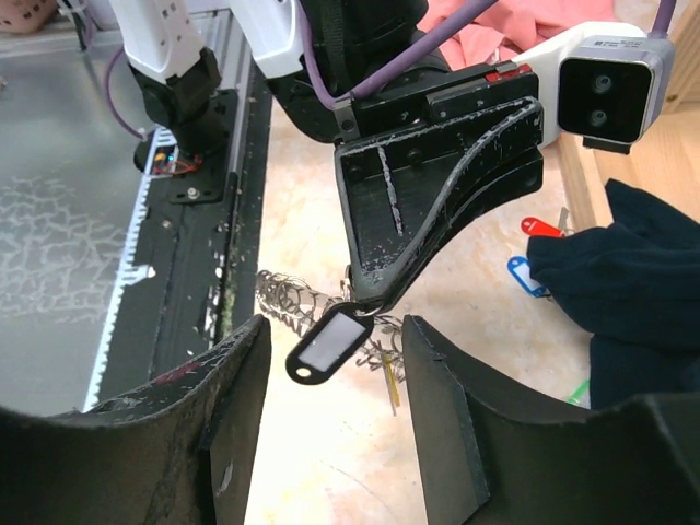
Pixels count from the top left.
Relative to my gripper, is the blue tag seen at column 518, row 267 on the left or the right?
right
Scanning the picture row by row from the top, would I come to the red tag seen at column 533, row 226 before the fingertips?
yes
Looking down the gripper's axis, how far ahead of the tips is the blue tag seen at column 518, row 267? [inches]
8.1
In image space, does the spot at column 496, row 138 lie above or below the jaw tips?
above
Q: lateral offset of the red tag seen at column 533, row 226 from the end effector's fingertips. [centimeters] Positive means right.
20.6
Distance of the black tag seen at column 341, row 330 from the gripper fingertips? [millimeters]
28
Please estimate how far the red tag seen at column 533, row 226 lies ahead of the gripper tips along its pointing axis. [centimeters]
25.3
